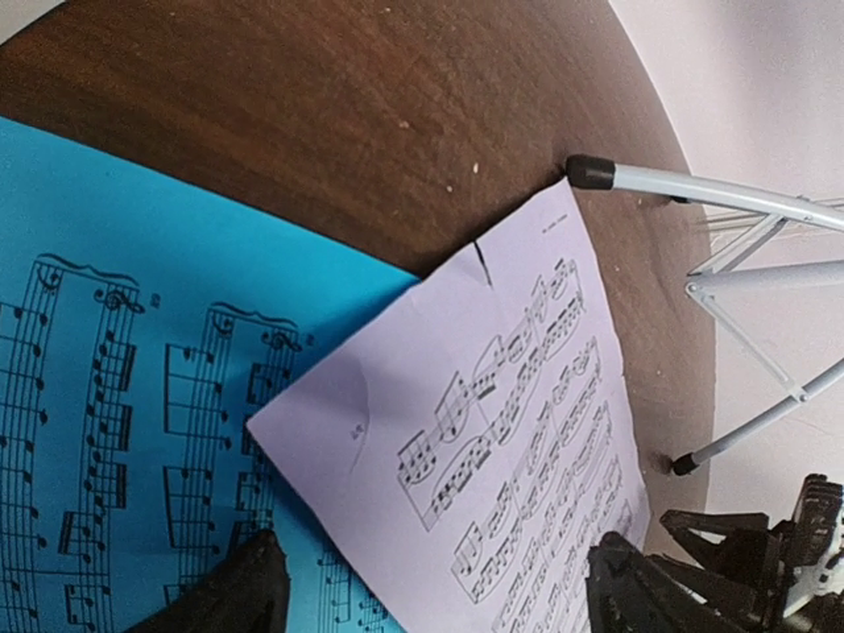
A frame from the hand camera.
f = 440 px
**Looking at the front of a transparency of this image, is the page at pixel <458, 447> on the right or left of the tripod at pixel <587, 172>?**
left

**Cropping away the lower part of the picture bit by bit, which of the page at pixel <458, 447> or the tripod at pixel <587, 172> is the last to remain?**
the tripod

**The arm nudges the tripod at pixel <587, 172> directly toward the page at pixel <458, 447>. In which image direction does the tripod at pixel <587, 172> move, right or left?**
left

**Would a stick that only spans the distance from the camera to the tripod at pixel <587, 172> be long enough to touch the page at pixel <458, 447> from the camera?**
yes

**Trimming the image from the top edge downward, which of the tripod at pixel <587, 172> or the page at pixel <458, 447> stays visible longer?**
the page

